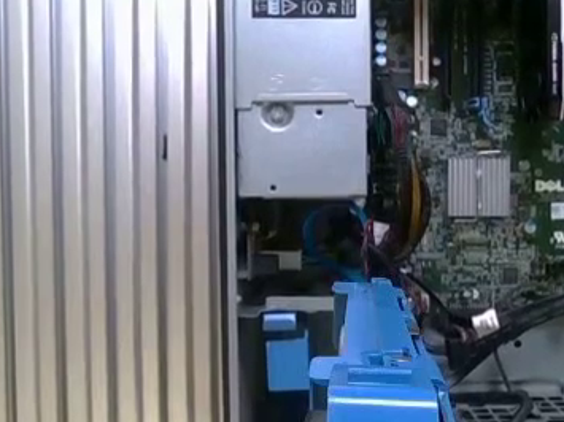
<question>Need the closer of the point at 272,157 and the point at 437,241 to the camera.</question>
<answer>point at 272,157</answer>
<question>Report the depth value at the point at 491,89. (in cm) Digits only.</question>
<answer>43.9</answer>
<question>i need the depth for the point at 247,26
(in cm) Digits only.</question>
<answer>30.7</answer>
